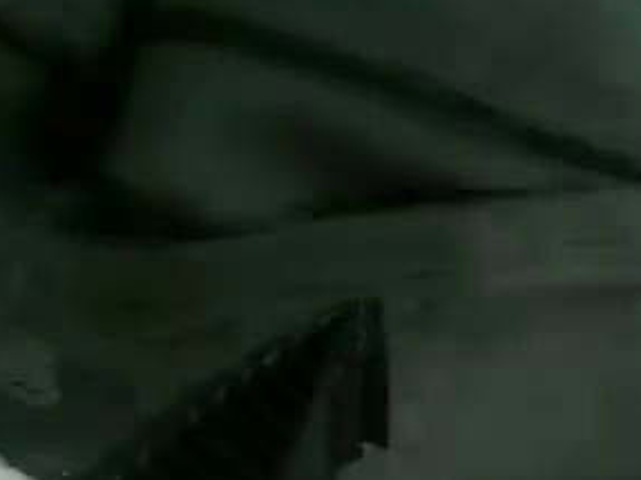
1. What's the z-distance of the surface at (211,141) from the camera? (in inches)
7.2 inches.
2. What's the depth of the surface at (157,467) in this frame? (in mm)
102 millimeters.
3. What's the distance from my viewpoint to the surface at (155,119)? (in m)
0.184 meters.
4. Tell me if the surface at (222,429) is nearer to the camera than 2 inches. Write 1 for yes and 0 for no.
0
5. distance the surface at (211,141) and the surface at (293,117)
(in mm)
15 millimeters.
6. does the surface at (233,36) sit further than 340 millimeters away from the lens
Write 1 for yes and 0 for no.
0
